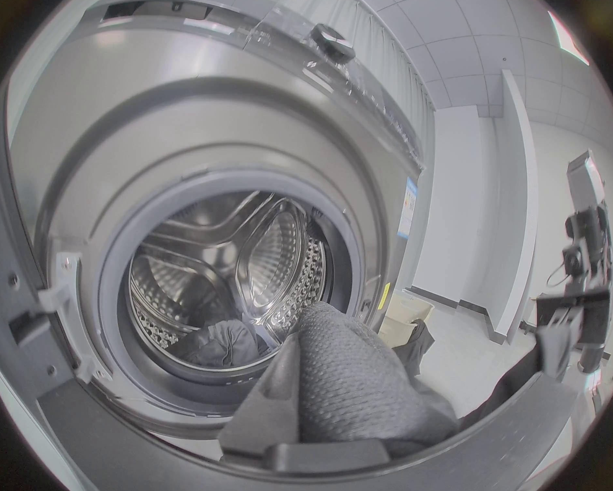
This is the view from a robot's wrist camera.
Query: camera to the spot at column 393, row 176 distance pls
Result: The spot at column 393, row 176 sits about 24.1 cm away.
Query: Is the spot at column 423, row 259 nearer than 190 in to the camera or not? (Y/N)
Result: Y
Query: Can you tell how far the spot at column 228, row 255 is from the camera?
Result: About 40.2 cm from the camera.
